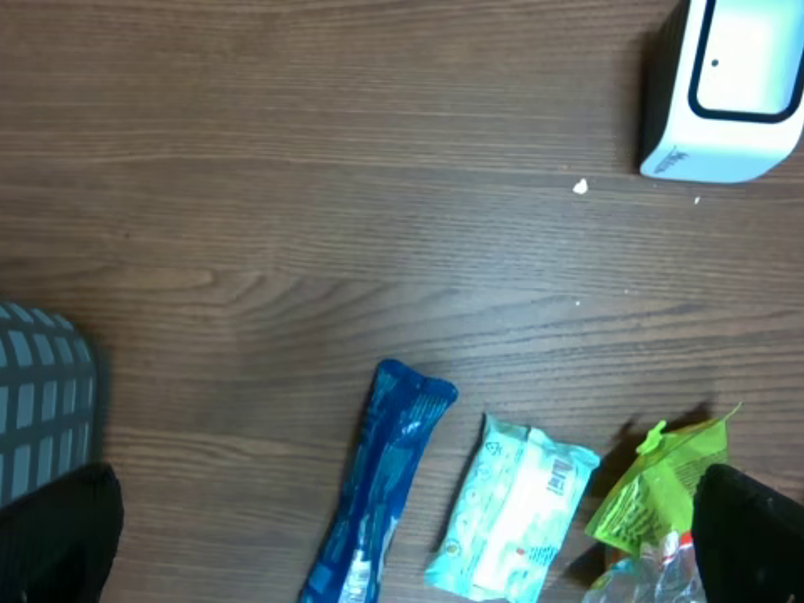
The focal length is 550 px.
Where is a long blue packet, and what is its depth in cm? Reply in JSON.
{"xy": [414, 399], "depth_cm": 37.7}
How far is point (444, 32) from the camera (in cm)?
42.6
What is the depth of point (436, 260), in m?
0.415
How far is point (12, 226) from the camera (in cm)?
42.3
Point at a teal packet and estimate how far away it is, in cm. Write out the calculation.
Location: (528, 474)
Opposite edges: (459, 497), (563, 538)
Span in pixels = sqrt((563 - 459)**2 + (538 - 497)**2) = 112 px
Real span ~ 7.5 cm
Distance from the camera = focal length * real span / span in pixels = 550 * 7.5 / 112 = 36.8 cm
